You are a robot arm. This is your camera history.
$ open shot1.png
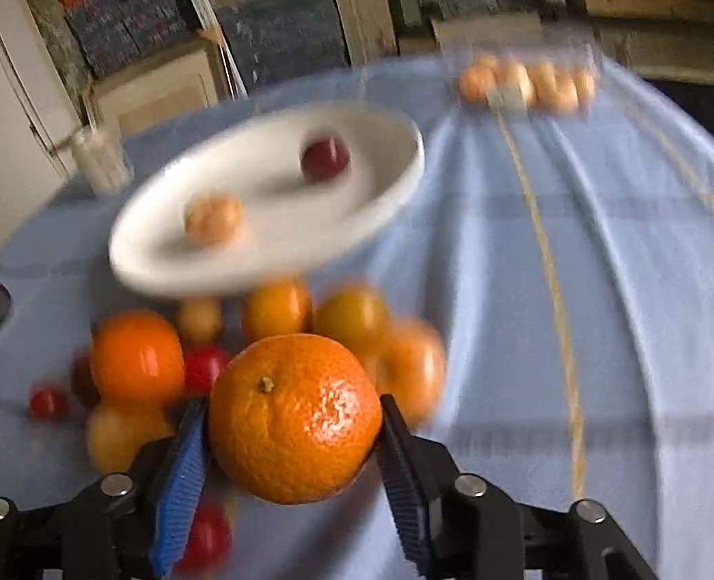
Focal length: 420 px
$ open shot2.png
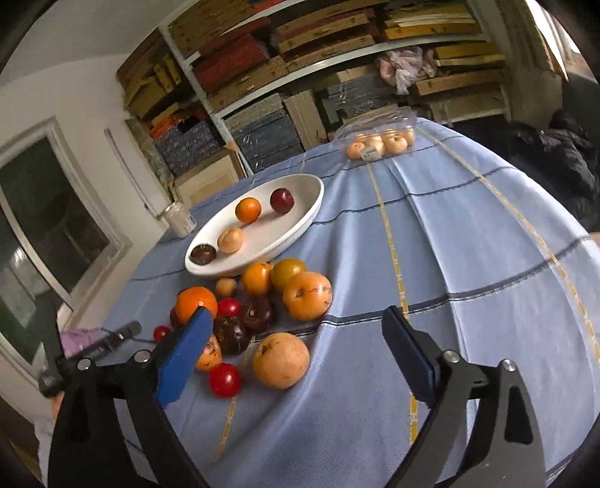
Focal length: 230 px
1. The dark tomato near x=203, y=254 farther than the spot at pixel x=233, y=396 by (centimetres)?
17.9 cm.
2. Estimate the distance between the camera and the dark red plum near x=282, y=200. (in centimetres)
35.7 cm.
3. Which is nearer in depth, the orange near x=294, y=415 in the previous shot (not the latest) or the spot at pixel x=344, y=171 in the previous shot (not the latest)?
The orange near x=294, y=415 in the previous shot (not the latest).
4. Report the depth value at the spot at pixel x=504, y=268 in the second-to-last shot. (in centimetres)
23.0 cm.
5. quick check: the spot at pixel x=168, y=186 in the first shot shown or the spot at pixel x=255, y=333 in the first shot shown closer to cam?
The spot at pixel x=255, y=333 in the first shot shown.
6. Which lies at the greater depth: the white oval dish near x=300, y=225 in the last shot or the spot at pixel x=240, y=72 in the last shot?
The spot at pixel x=240, y=72 in the last shot.
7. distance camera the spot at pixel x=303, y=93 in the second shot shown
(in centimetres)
112.9 cm.
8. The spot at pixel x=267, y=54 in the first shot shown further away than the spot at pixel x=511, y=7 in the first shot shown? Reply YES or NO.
YES.
